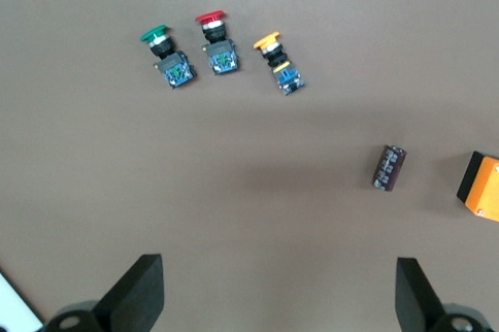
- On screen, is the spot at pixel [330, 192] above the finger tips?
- Yes.
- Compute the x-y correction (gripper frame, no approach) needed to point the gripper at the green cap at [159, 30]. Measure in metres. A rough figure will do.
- Go 0.18 m to the left and 0.14 m up.
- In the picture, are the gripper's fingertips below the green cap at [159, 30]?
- Yes.
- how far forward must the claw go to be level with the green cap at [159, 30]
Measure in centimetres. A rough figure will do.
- 36 cm or so.
